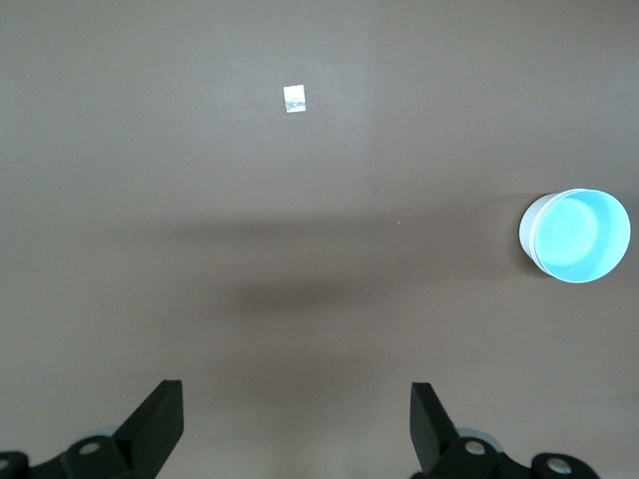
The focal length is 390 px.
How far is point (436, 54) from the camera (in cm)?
47.3
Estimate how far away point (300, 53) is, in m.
0.460
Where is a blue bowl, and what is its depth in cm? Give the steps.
Position in the image: (582, 235)
Endpoints: (560, 279), (603, 193)
Size in pixels = sqrt((603 - 560)^2 + (279 - 193)^2) = 96 px
Physical size ≈ 12.2 cm
Depth = focal length * physical size / size in pixels = 390 * 12.2 / 96 = 49.6 cm
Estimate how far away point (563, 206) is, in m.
0.521
